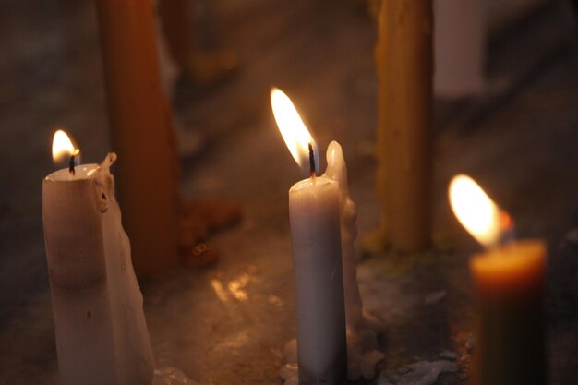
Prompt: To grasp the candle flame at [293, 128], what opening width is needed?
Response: 0.010 meters.

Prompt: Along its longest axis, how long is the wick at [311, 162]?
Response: 0.013 meters.

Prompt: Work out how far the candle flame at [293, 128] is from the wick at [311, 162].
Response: 0.020 meters.

